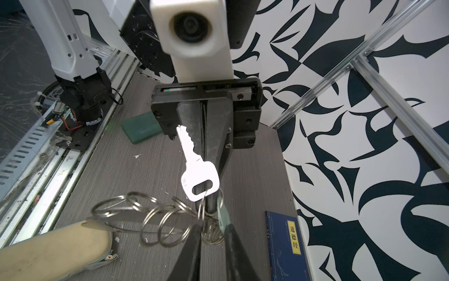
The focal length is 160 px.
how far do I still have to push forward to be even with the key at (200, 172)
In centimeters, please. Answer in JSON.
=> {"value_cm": 2.5}
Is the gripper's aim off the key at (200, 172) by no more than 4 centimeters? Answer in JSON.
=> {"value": true}
